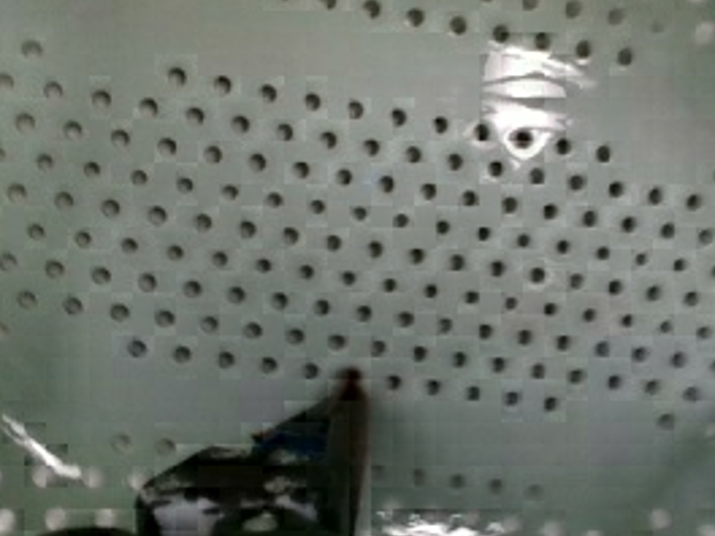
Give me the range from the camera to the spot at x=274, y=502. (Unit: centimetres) about 10.8 centimetres
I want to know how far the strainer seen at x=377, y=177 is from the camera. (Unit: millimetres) about 169 millimetres
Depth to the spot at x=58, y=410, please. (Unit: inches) about 6.9 inches
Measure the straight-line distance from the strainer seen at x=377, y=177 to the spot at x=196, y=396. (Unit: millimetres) about 59 millimetres
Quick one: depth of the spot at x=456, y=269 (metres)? about 0.171 metres
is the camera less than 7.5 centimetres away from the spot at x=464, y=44 no
